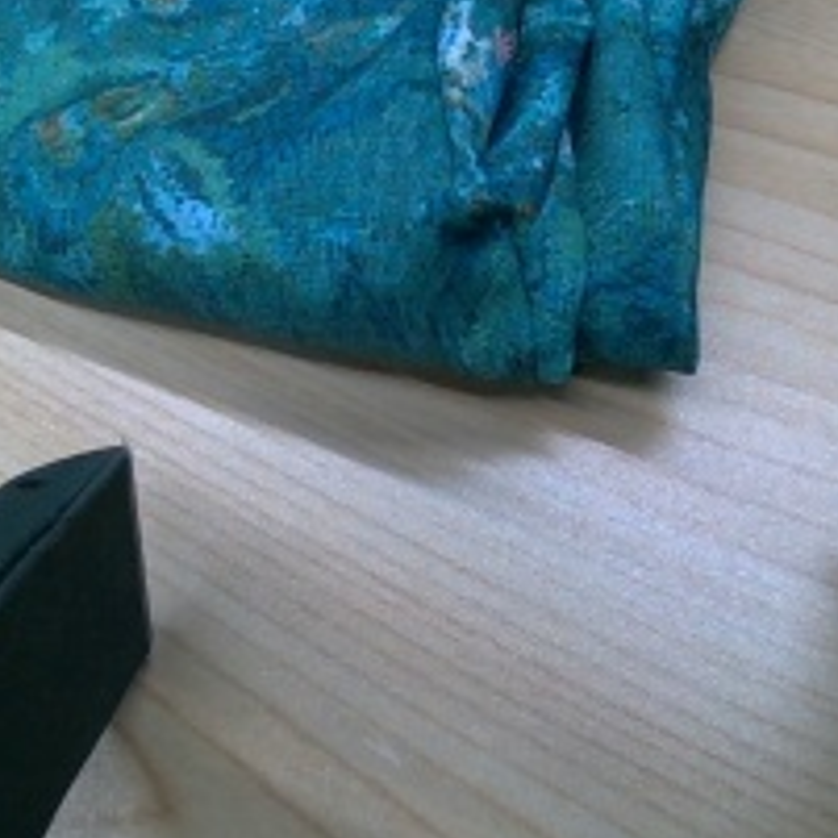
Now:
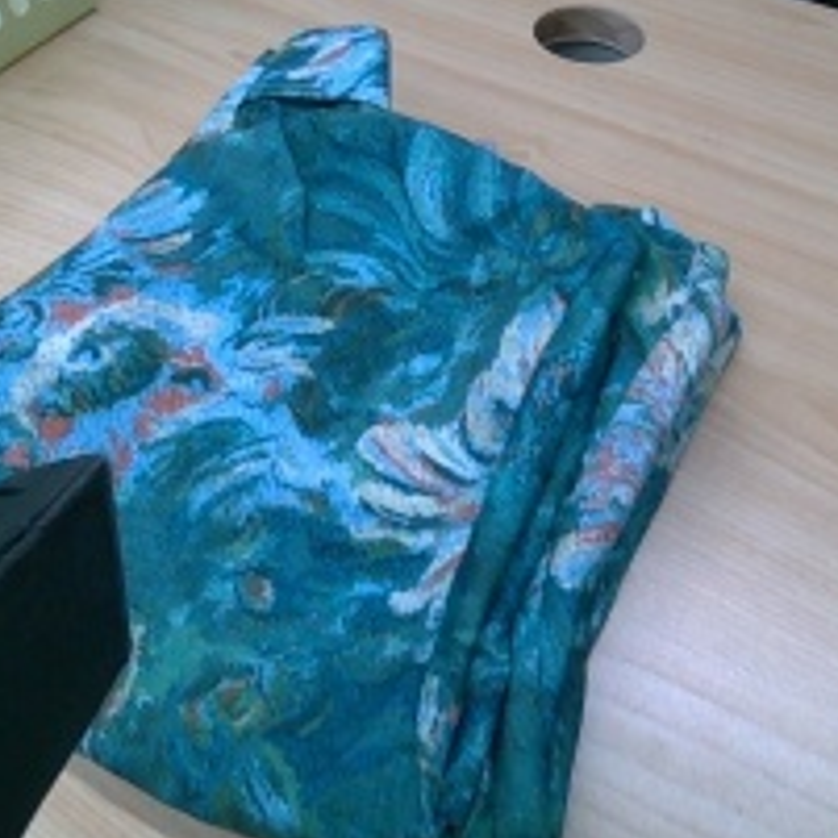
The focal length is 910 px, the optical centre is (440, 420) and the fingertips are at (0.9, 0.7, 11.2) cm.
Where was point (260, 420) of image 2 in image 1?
out of view
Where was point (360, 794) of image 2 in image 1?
[341, 163]
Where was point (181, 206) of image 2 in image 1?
out of view
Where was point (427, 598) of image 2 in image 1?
out of view
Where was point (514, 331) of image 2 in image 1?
out of view
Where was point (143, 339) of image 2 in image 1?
out of view
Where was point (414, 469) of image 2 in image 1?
out of view
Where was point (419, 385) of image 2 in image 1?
out of view
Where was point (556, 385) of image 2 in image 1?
out of view
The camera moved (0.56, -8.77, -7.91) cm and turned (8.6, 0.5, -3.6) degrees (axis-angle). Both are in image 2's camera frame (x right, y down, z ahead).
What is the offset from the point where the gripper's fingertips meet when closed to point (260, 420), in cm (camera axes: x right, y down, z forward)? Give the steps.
In image 1: out of view, so can't triangulate
Estimated depth ≈ 25.2 cm
Right of the camera = (x − centre x) × depth / focal length = (260 − 440) × 25.2 / 910 = -5.0 cm
Down from the camera = (y − centre y) × depth / focal length = (420 − 420) × 25.2 / 910 = 0.0 cm
Offset = (right, down, depth) − fingertips = (-5.0, 0.0, 25.2) − (0.9, 0.7, 11.2) = (-5.9, -0.7, 14.0) cm
Would closing now pinch that exact spot? no
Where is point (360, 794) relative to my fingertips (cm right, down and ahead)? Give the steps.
In image 1: (341, 163)
Lens distortion: small
Corrected for the turn = (341, 163) rotated by (-8.6, -0.5, 3.6) degrees = (348, 300)
Disparity in y = 300 − 794 = -494 px
Pixels from centre = 300 − 420 = -120 px
Depth = (focal length × move down − pixels from centre × move ahead) / disparity = (910 × (-8.77) − (-120) × (-7.91)) / (-494) = (-7980.7 − 949.2) / (-494) = -8929.9 / (-494) = 18.1 cm
Right of the camera = (x − centre x) × depth / focal length = (360 − 440) × 18.1 / 910 = -1.6 cm
Down from the camera = (y − centre y) × depth / focal length = (794 − 420) × 18.1 / 910 = 7.4 cm
Offset = (right, down, depth) − fingertips = (-1.6, 7.4, 18.1) − (0.9, 0.7, 11.2) = (-2.5, 6.7, 6.9) cm
Would closing now pinch that exact spot? no
